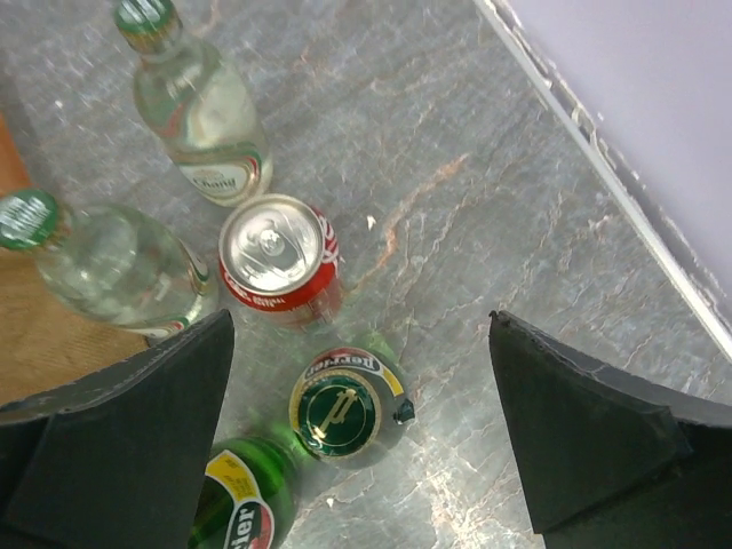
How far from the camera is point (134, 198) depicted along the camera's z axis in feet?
1.171

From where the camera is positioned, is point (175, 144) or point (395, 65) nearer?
point (175, 144)

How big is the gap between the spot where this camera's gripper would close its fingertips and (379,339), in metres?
0.183

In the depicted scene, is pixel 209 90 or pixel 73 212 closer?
pixel 73 212

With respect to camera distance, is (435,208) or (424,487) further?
(435,208)

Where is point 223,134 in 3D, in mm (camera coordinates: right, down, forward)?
(-85, -84, 265)

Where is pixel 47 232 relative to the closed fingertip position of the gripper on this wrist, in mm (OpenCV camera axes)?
(-126, -34, 27)

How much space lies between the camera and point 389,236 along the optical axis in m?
0.350

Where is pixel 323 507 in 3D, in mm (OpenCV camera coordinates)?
(-29, 157, 301)

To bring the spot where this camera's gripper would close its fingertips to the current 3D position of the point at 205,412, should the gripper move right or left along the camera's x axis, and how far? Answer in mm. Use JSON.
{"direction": "left", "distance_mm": 43}

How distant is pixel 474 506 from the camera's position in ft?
0.989

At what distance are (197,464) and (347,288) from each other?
0.745ft

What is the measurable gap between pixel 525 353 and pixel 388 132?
29.3 cm

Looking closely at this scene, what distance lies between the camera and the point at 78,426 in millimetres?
69

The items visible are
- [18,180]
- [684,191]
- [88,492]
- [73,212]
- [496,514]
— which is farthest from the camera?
[684,191]

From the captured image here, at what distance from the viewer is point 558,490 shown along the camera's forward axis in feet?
0.322

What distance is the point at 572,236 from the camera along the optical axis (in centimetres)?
35.0

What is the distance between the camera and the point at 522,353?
0.120 metres

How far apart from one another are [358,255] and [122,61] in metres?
0.275

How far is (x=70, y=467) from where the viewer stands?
0.219ft

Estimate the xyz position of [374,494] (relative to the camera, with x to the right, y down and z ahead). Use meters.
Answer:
(0.006, 0.149, 0.303)

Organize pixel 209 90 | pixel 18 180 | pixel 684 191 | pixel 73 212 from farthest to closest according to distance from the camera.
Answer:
pixel 684 191 > pixel 18 180 > pixel 209 90 > pixel 73 212

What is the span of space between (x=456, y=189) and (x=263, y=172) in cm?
15.2

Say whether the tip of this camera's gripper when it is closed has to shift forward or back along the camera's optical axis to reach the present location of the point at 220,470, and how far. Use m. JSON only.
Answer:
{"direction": "forward", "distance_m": 0.053}

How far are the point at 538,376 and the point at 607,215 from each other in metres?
0.298

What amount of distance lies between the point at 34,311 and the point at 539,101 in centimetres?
41.0

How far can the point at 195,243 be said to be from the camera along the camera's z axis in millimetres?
348
